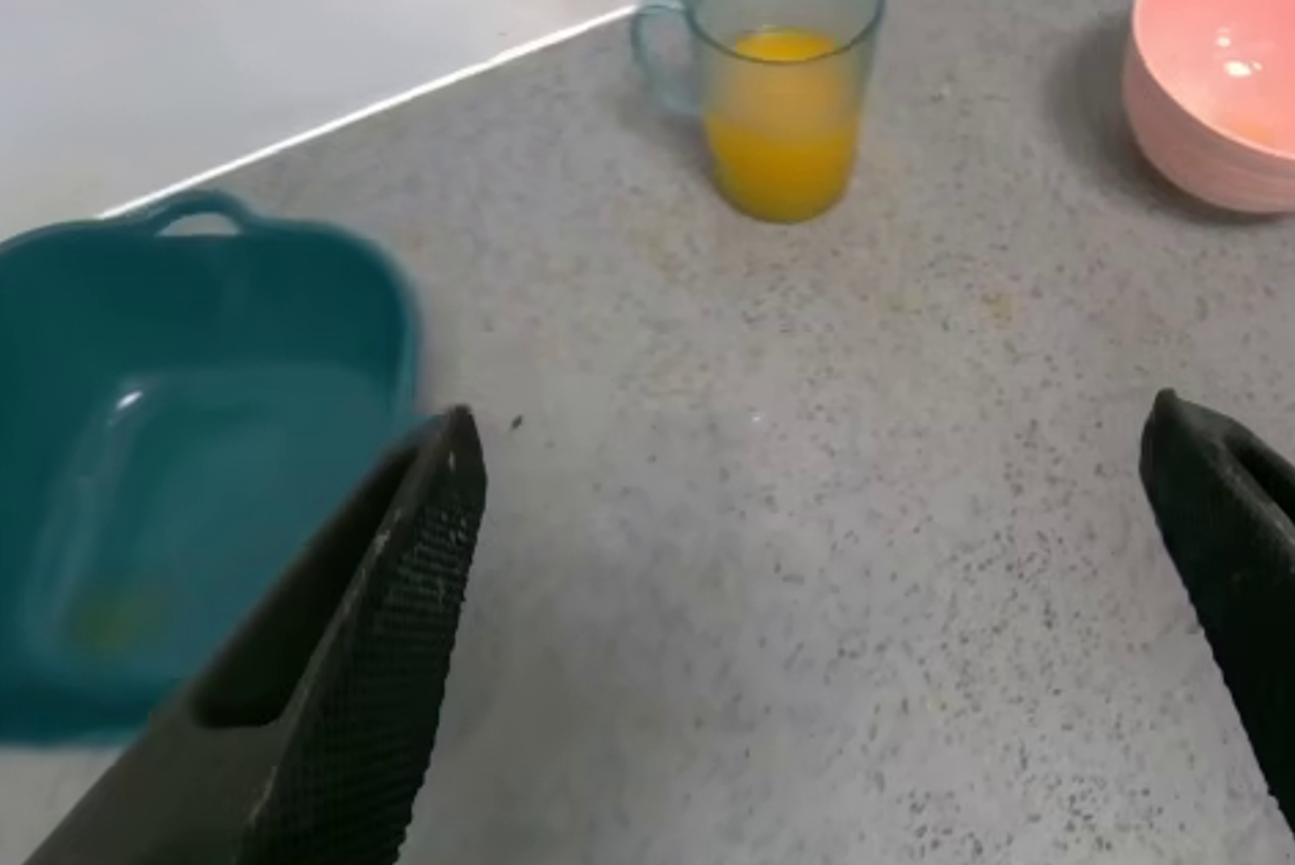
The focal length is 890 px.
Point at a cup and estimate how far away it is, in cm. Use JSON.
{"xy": [783, 28], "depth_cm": 40.6}
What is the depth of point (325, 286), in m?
0.38
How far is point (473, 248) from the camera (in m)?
0.46
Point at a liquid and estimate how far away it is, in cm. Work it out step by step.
Pixel: (783, 97)
Edges: (777, 221), (786, 29)
Apparent size = √((786 - 777)² + (221 - 29)²) = 192 px
Physical size ≈ 8.7 cm
Distance from the camera = focal length × physical size / apparent size = 890 × 8.7 / 192 = 40.3 cm
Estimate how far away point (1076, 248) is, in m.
0.44
